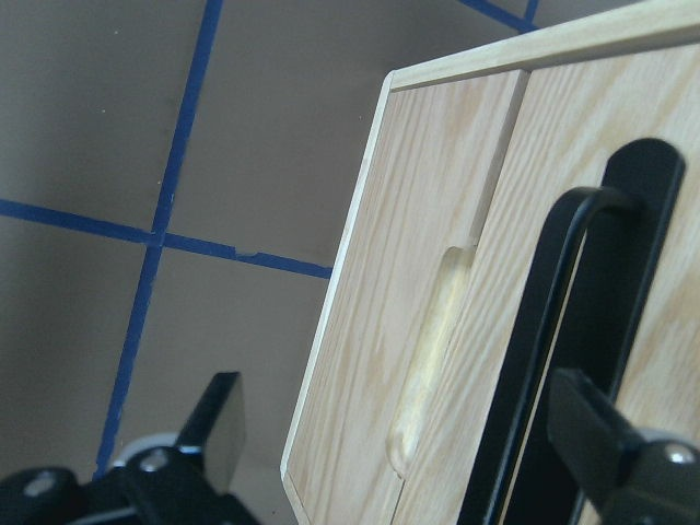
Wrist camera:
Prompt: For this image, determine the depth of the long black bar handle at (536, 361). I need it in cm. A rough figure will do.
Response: roughly 16 centimeters

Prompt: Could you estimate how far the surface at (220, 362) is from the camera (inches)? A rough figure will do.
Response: roughly 15 inches

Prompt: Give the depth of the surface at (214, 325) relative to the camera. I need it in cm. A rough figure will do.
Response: roughly 38 centimeters

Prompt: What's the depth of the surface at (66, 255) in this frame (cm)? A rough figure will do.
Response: roughly 33 centimeters

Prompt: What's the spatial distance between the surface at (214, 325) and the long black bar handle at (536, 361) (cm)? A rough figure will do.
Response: roughly 27 centimeters

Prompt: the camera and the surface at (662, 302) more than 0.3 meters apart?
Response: no

